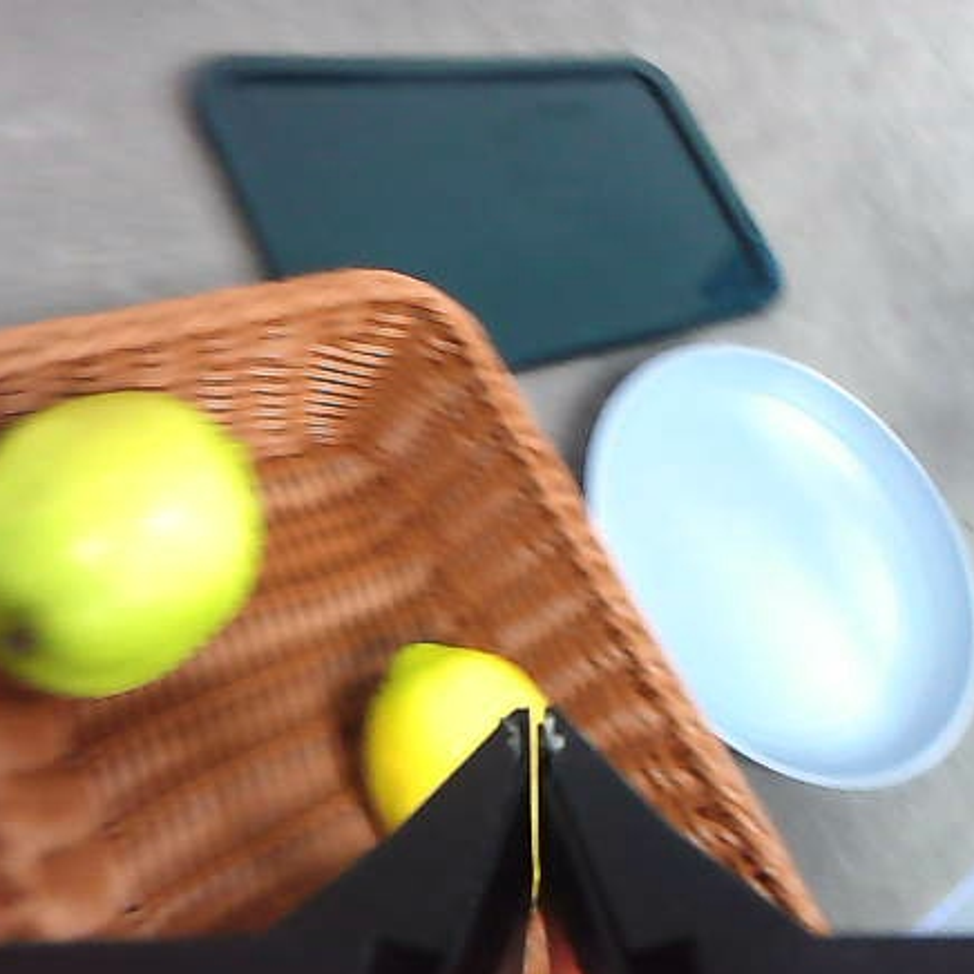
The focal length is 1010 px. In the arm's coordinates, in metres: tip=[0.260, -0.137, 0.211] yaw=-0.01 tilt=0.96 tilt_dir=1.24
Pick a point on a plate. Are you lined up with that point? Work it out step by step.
Plate: at (794, 559)
Where the gripper would land, going straight down: (249, 959)
Gap right in the picture ~ 0.218 m
Gap up in the picture ~ 0.178 m
Picture right, in the arm's axes = (cos(yaw), sin(yaw)) = (cos(-0.01), sin(-0.01)) = (1.000, -0.010)
Picture up, in the arm's axes = (-sin(yaw), cos(yaw)) = (0.010, 1.000)
Move = gap right * picture right + gap up * picture up = 0.218 * (1.000, -0.010) + 0.178 * (0.010, 1.000) = (0.220, 0.176) m
Target = tip + move = (0.260, -0.137) + (0.220, 0.176) = (0.480, 0.039) m
Distance to move = sqrt(0.220**2 + 0.176**2) = 0.282 m
Lined up (within 0.02 m)? 0.282 >= 0.02, so no
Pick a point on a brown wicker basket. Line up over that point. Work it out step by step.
Brown wicker basket: at (177, 805)
Where the gripper would land, going straight down: (249, 959)
Gap right in the picture ~ -0.028 m
Gap up in the picture ~ 0.038 m
Picture right, in the arm's axes = (cos(yaw), sin(yaw)) = (cos(-0.01), sin(-0.01)) = (1.000, -0.010)
Picture up, in the arm's axes = (-sin(yaw), cos(yaw)) = (0.010, 1.000)
Move = gap right * picture right + gap up * picture up = -0.028 * (1.000, -0.010) + 0.038 * (0.010, 1.000) = (-0.028, 0.038) m
Target = tip + move = (0.260, -0.137) + (-0.028, 0.038) = (0.232, -0.099) m
Distance to move = sqrt((-0.028)**2 + 0.038**2) = 0.047 m
Lined up already (within 0.02 m)? 0.047 >= 0.02, so no
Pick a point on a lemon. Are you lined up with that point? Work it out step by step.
Lemon: at (441, 702)
Where the gripper would land, going straight down: (249, 959)
Gap right in the picture ~ 0.034 m
Gap up in the picture ~ 0.061 m
Picture right, in the arm's axes = (cos(yaw), sin(yaw)) = (cos(-0.01), sin(-0.01)) = (1.000, -0.010)
Picture up, in the arm's axes = (-sin(yaw), cos(yaw)) = (0.010, 1.000)
Move = gap right * picture right + gap up * picture up = 0.034 * (1.000, -0.010) + 0.061 * (0.010, 1.000) = (0.035, 0.061) m
Target = tip + move = (0.260, -0.137) + (0.035, 0.061) = (0.295, -0.076) m
Distance to move = sqrt(0.035**2 + 0.061**2) = 0.070 m
Lined up (within 0.02 m)? 0.070 >= 0.02, so no
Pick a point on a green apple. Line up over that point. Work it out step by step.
Green apple: at (103, 537)
Where the gripper would land, going straight down: (249, 959)
Gap right in the picture ~ -0.061 m
Gap up in the picture ~ 0.080 m
Picture right, in the arm's axes = (cos(yaw), sin(yaw)) = (cos(-0.01), sin(-0.01)) = (1.000, -0.010)
Picture up, in the arm's axes = (-sin(yaw), cos(yaw)) = (0.010, 1.000)
Move = gap right * picture right + gap up * picture up = -0.061 * (1.000, -0.010) + 0.080 * (0.010, 1.000) = (-0.060, 0.081) m
Target = tip + move = (0.260, -0.137) + (-0.060, 0.081) = (0.200, -0.056) m
Distance to move = sqrt((-0.060)**2 + 0.081**2) = 0.101 m
Lined up already (within 0.02 m)? 0.101 >= 0.02, so no
